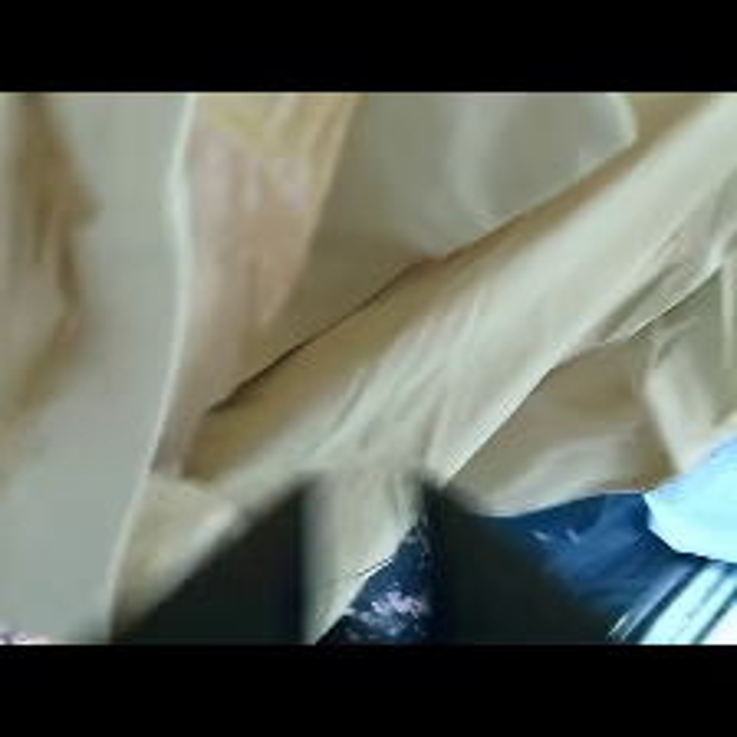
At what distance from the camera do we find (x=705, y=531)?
2.644ft

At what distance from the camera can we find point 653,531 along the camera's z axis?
0.809 metres

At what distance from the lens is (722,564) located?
0.822m

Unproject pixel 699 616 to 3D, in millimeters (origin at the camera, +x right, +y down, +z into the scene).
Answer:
(347, 230, 771)

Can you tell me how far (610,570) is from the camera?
76.1 cm

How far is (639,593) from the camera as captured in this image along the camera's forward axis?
761 mm

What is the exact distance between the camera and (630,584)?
2.503 feet

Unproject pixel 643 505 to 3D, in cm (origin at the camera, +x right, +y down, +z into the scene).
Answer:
(31.4, 12.9, 82.8)

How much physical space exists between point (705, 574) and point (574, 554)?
16.1 cm

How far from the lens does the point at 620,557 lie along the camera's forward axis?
77.6 cm

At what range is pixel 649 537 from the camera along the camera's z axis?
80.6cm

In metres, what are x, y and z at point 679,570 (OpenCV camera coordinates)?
(0.338, 0.191, 0.795)

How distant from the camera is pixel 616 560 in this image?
772mm
